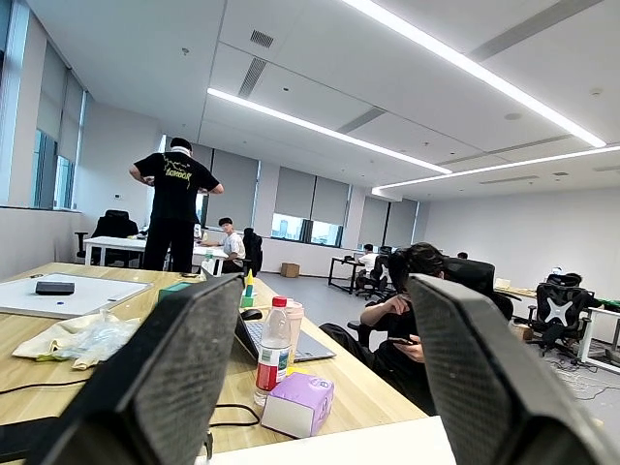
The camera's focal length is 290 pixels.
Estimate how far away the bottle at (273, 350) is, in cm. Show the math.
Real size ≈ 5.2 cm
Endpoints: (260, 349), (288, 353)
Size in pixels = √((288 - 260)² + (353 - 349)²) = 28 px
Distance = focal length · real size / size in pixels = 290 · 5.2 / 28 = 53.9 cm
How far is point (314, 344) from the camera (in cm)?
81.0
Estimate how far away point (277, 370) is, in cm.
54.1
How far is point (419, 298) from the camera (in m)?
0.09
